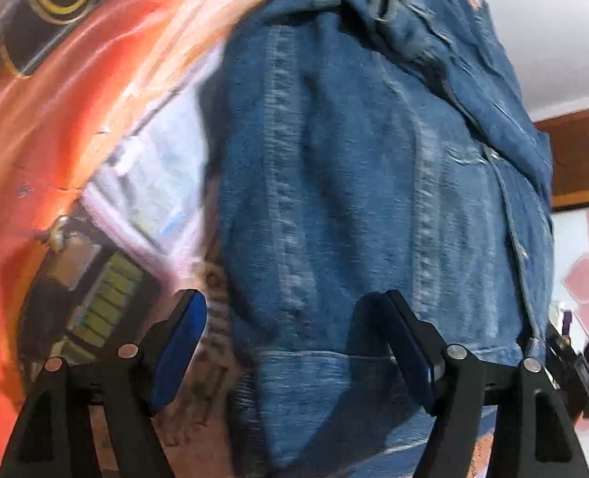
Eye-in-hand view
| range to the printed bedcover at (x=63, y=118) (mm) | 106 |
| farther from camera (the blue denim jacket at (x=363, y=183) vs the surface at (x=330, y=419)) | blue denim jacket at (x=363, y=183) |
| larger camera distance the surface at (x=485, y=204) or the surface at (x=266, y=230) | surface at (x=485, y=204) |
